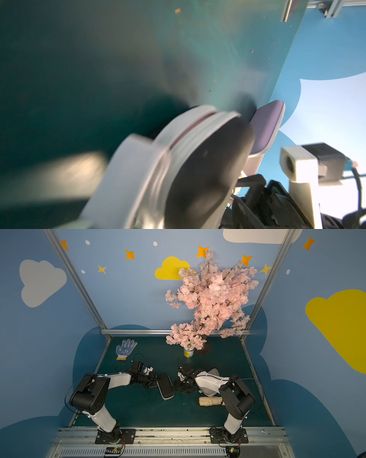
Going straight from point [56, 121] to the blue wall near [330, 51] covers 78.4 cm.
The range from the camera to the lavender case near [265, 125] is 31.4 cm.
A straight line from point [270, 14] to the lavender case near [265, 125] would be 20.5 cm long.
